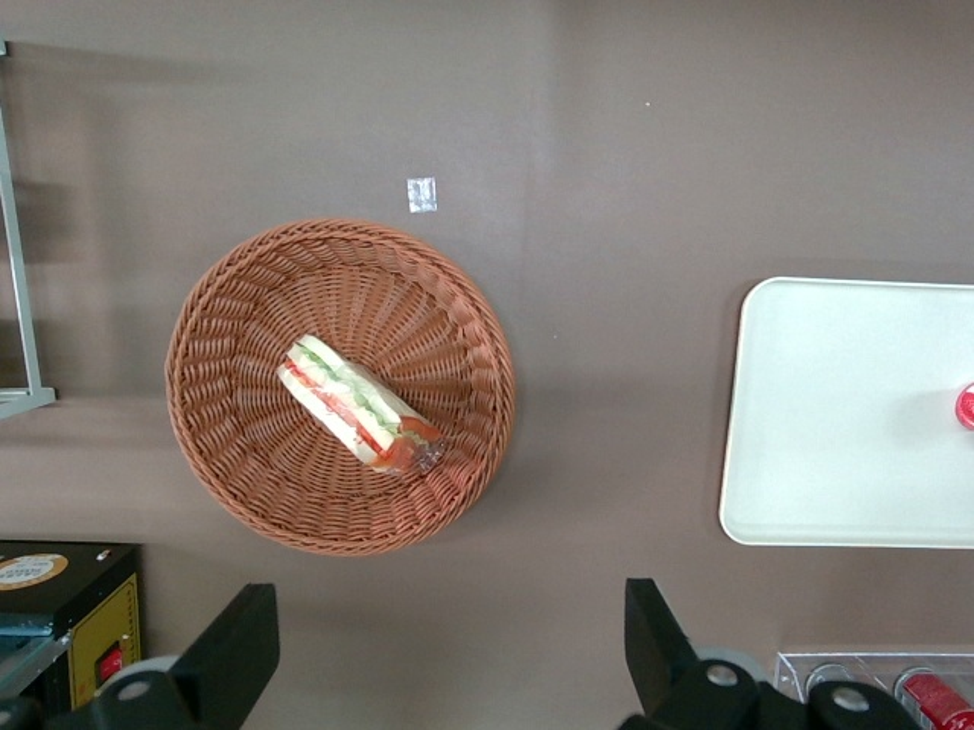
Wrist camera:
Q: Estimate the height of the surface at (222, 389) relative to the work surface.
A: 18 mm
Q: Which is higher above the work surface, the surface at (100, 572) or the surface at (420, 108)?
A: the surface at (100, 572)
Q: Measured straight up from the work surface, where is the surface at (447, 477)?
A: 32 mm
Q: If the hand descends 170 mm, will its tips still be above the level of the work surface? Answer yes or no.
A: yes
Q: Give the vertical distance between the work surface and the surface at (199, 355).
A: 40 mm
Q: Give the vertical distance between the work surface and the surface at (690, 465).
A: 0 mm
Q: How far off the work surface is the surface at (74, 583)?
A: 81 mm
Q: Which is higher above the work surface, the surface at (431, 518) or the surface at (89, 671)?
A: the surface at (89, 671)
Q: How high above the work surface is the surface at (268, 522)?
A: 52 mm
